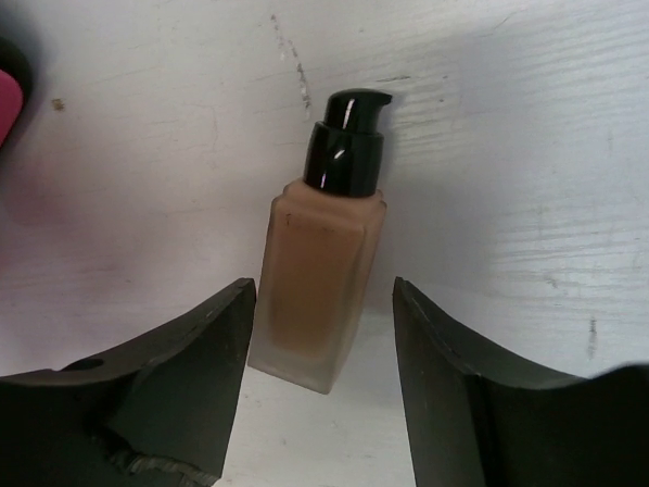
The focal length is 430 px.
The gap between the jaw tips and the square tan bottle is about three centimetres.
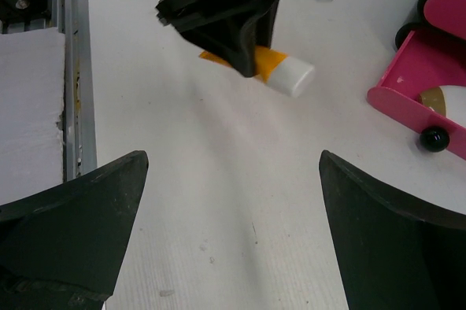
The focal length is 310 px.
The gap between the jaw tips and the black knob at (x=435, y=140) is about twenty-nine centimetres.
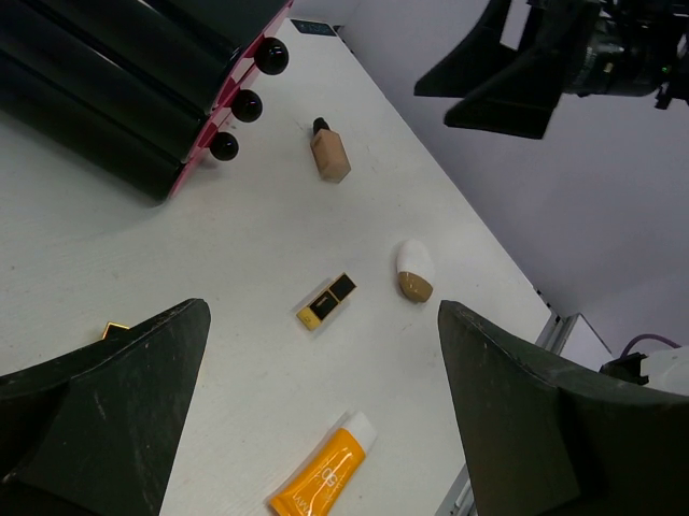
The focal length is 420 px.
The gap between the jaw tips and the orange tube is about twenty-six centimetres.
